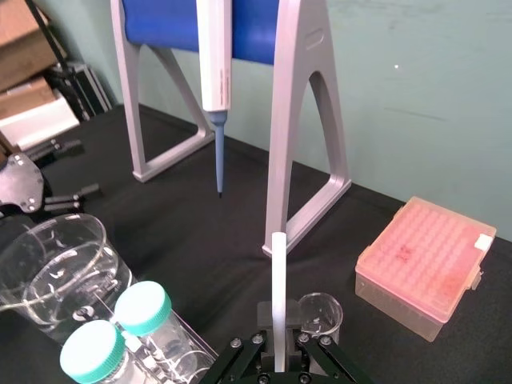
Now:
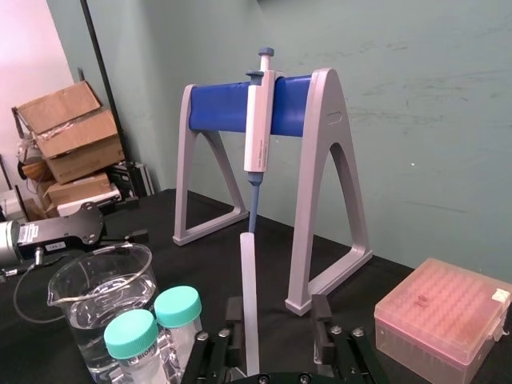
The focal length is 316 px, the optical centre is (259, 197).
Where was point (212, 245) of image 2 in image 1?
[178, 178]
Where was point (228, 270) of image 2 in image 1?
[199, 209]
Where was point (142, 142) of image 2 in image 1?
[78, 37]
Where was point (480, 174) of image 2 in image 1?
[469, 79]
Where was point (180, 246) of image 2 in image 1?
[143, 183]
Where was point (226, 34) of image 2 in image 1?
out of view
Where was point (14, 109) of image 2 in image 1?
out of view
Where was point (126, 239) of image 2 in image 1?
[76, 200]
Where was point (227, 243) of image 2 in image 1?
[195, 175]
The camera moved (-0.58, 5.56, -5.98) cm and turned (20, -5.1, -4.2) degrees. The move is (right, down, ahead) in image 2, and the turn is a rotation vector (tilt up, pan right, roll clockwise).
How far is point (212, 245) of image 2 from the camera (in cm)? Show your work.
Same point in image 1: (178, 178)
Lens distortion: small
With the camera's turn undone = (178, 178) rotated by (-20, 5.1, 4.2) degrees = (203, 285)
Parallax in y = 285 - 245 = 40 px
Pixels from centre = 285 - 197 = 88 px
Depth = (focal length * move down - pixels from centre * move ahead) / parallax = (316 * 5.56 - 88 * (-5.98)) / 40 = (1756.96 - (-526.24)) / 40 = 2283.2 / 40 = 57.1 cm
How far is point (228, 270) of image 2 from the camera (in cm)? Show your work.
Same point in image 1: (199, 209)
Lens distortion: small
With the camera's turn undone = (199, 209) rotated by (-20, 5.1, 4.2) degrees = (220, 321)
Parallax in y = 321 - 270 = 51 px
Pixels from centre = 321 - 197 = 124 px
Depth = (focal length * move down - pixels from centre * move ahead) / parallax = (316 * 5.56 - 124 * (-5.98)) / 51 = (1756.96 - (-741.52)) / 51 = 2498.48 / 51 = 49.0 cm
